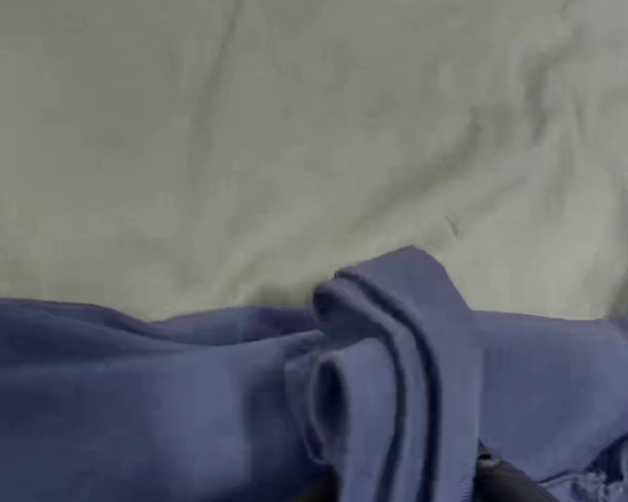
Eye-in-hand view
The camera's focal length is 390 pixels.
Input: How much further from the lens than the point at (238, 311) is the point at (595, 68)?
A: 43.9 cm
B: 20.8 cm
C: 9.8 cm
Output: C
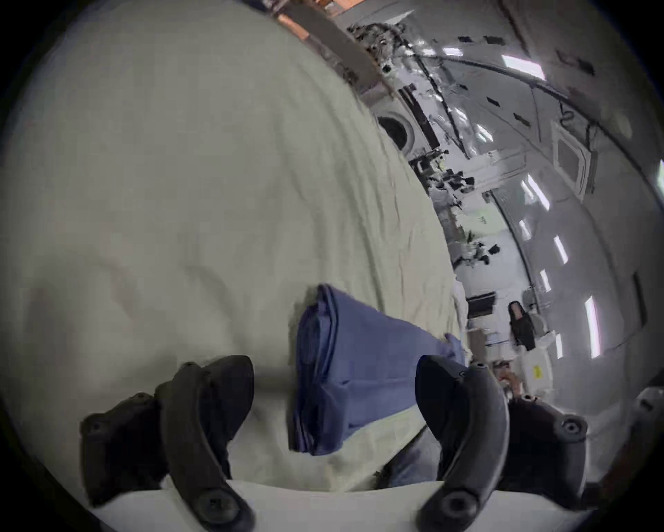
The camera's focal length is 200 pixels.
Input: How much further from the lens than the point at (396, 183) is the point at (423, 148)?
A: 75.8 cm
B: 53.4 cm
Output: A
